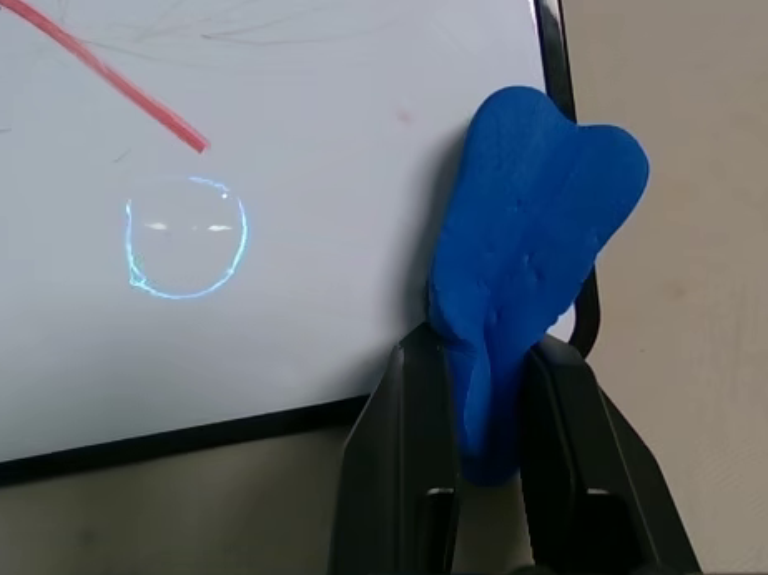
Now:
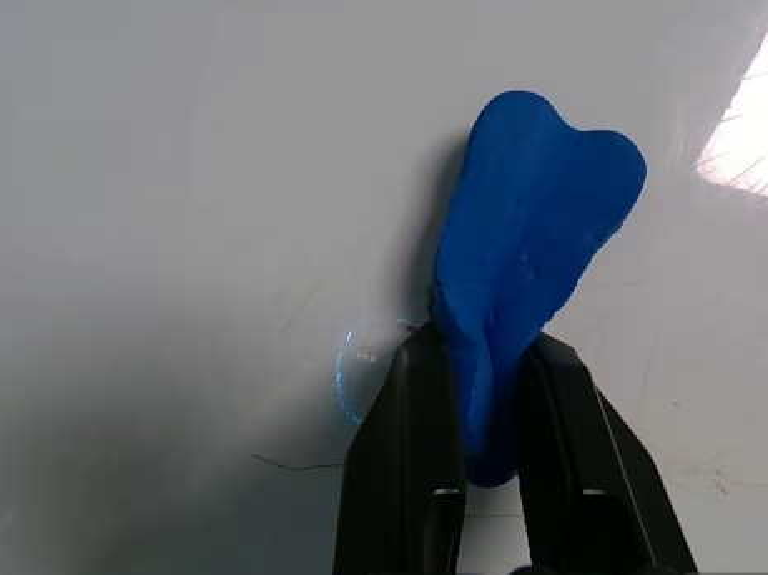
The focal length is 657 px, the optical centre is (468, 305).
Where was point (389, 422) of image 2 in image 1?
on the gripper
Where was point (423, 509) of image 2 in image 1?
on the gripper
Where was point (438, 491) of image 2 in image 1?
on the gripper
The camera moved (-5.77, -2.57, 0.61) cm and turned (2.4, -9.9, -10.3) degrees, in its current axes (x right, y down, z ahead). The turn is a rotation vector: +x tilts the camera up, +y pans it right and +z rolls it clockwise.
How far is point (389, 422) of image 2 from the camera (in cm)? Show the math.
Match in image 1: it moves with the camera, so can't triangulate
Estimated depth ≈ 9.6 cm
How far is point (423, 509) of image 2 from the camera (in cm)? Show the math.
Match in image 1: it moves with the camera, so can't triangulate
Estimated depth ≈ 7.8 cm
